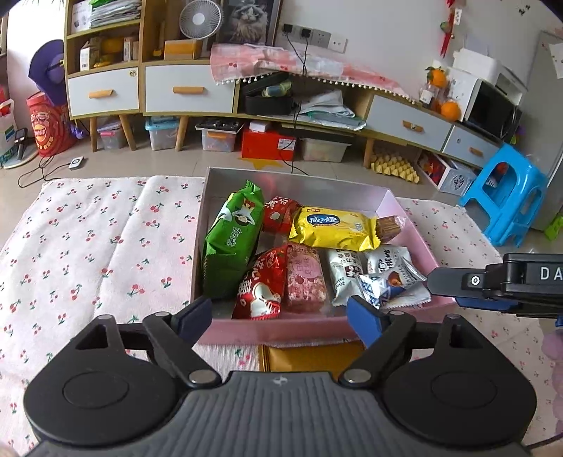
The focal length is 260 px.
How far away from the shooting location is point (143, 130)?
1014mm

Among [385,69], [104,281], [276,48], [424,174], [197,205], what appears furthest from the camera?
[424,174]

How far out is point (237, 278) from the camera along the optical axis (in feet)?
0.672

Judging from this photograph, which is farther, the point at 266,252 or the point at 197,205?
the point at 197,205

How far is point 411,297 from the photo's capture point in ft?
0.729

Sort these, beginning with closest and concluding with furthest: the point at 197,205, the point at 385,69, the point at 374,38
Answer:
1. the point at 197,205
2. the point at 374,38
3. the point at 385,69

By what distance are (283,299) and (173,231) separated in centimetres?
15.0

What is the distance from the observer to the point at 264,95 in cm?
87.4

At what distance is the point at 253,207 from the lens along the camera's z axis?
244 millimetres

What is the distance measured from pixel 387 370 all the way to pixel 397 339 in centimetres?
1.5

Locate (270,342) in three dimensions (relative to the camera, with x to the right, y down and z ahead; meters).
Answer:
(-0.007, 0.083, 0.199)

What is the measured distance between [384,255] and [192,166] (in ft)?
2.967

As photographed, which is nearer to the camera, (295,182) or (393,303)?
(393,303)

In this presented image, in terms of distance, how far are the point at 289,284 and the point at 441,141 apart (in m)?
1.271

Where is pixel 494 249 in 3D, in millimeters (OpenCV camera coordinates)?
(396, 18, 360)

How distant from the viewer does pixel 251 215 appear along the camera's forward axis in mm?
236

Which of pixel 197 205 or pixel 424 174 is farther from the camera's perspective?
pixel 424 174

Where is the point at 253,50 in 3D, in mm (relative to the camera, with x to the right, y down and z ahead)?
(-99, -725, 814)

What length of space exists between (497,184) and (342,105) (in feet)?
3.666

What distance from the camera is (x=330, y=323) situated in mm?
186

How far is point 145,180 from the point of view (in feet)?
1.095

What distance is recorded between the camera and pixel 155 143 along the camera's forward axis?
39.72 inches

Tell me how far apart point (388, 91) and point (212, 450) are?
46.01 inches
